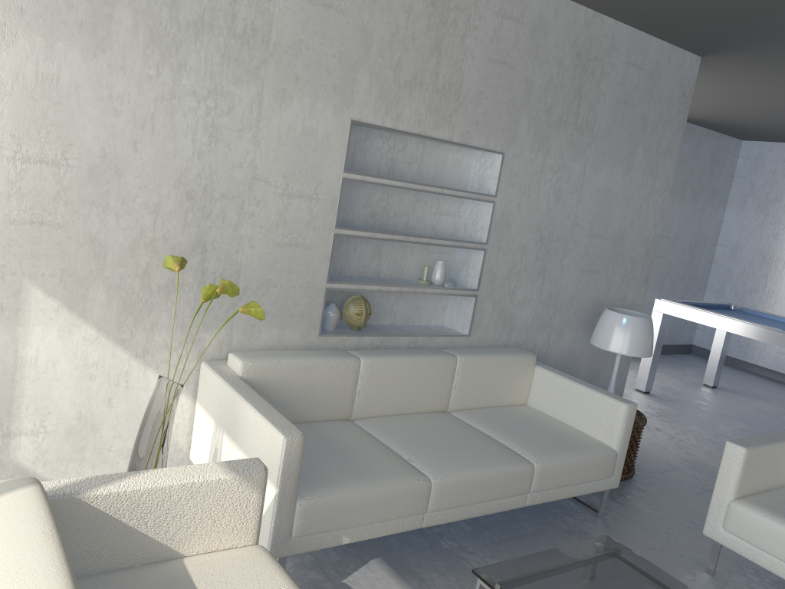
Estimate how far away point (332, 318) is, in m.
3.25
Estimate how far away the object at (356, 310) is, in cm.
335.4
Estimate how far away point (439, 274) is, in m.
3.56
